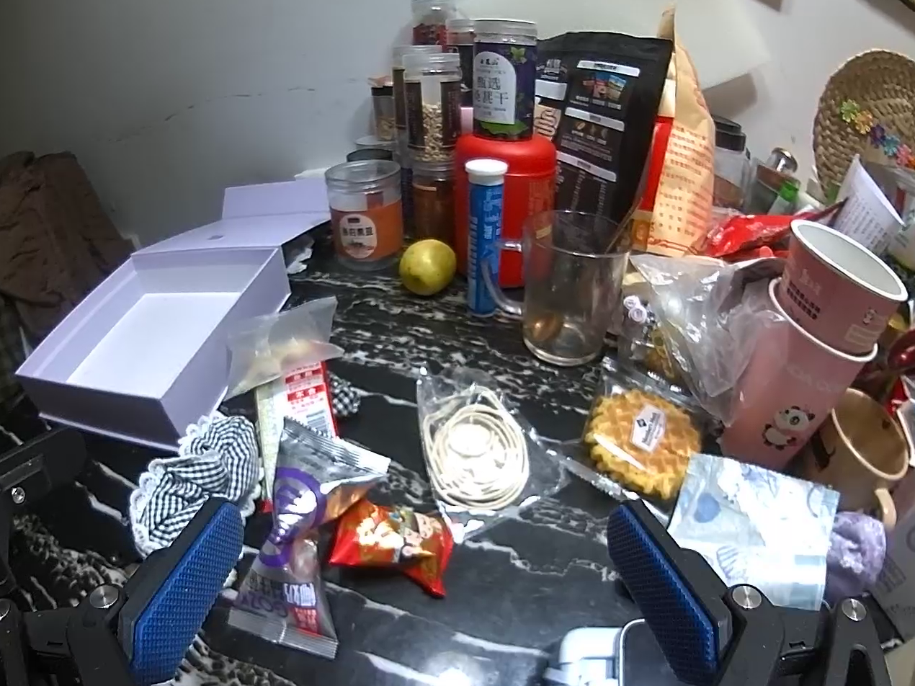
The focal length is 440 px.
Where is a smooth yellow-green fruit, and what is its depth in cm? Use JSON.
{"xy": [428, 267], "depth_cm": 41.8}
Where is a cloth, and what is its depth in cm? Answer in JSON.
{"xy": [197, 476], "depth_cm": 22.0}
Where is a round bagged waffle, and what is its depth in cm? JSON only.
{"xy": [640, 447], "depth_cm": 26.1}
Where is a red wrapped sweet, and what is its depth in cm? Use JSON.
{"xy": [392, 537], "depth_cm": 22.0}
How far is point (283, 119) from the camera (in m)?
0.629
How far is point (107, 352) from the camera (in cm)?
39.9
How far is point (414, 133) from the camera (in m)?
0.419
